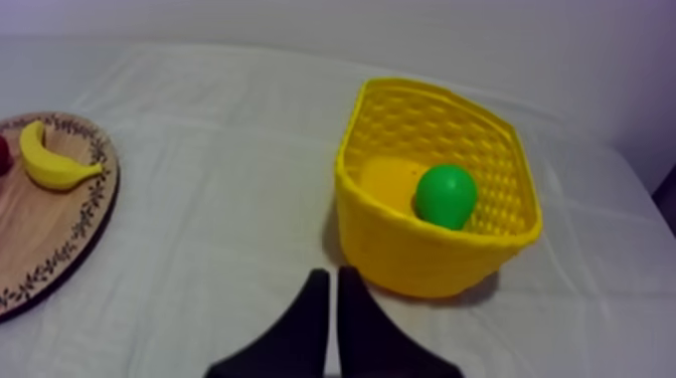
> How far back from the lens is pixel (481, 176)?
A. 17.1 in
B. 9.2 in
A.
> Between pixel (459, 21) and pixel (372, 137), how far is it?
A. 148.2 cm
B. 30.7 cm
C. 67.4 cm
B.
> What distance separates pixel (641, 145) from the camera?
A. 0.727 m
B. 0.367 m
A.
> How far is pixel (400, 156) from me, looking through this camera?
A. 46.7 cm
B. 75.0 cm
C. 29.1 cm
A.
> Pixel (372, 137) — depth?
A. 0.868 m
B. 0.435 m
B.
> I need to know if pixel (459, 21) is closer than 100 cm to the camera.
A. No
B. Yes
B.
